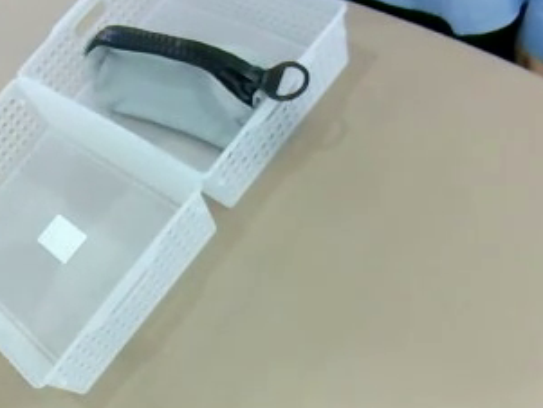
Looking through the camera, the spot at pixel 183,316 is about 55.4 centimeters away.
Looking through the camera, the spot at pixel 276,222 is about 57.5 centimeters away.
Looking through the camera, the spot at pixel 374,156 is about 58.3 centimeters away.
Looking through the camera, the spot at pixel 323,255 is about 54.9 centimeters away.
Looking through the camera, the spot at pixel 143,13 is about 74.9 centimeters away.
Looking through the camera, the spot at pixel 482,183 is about 54.3 centimeters away.
